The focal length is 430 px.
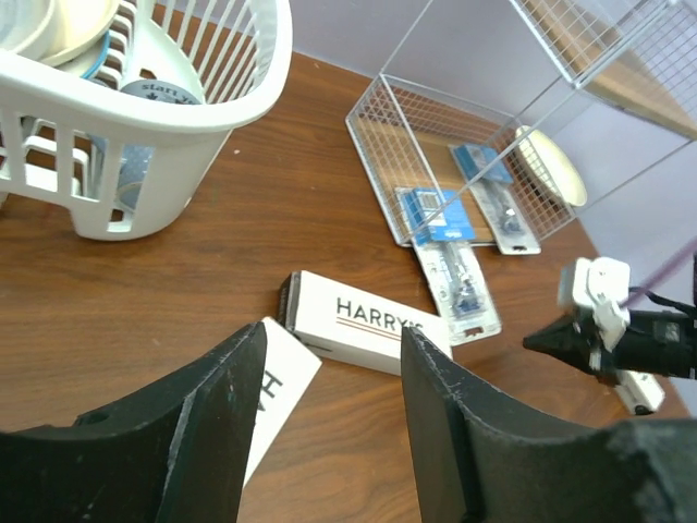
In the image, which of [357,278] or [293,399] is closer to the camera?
[293,399]

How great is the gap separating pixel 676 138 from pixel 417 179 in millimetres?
556

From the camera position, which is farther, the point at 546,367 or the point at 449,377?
the point at 546,367

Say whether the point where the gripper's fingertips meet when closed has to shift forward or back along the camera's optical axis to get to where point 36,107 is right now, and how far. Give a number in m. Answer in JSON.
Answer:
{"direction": "forward", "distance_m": 0.034}

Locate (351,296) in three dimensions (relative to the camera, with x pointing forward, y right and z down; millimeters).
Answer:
(372, -4, 28)

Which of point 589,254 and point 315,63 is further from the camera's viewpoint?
point 589,254

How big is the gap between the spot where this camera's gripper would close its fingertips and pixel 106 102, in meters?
0.139

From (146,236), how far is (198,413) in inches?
11.37

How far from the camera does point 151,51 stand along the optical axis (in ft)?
1.367

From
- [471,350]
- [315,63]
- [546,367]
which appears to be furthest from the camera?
[315,63]

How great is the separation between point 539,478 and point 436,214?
0.424 m

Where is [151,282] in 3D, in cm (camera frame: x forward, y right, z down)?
(31.9, -15.4, 1.3)

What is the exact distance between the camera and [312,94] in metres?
0.552

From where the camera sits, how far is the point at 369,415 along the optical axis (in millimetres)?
365

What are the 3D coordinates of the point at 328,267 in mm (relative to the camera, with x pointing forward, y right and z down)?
(422, -27, 2)

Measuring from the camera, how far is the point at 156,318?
307mm

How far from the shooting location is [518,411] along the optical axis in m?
0.077

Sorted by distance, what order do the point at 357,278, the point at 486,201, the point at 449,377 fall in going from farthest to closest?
the point at 486,201 > the point at 357,278 > the point at 449,377

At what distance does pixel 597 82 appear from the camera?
337 millimetres

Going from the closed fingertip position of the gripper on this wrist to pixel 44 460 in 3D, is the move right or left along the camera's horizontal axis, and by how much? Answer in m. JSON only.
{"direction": "left", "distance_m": 0.024}

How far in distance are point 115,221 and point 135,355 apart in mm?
95

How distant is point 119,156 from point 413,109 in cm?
53.1

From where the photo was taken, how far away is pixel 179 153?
23.7 cm

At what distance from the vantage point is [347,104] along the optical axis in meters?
0.589

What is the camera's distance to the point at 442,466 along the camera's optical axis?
83 mm

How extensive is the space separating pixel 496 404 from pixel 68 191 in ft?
0.869

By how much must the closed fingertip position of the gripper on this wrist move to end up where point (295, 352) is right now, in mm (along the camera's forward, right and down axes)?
(167, -36, 41)
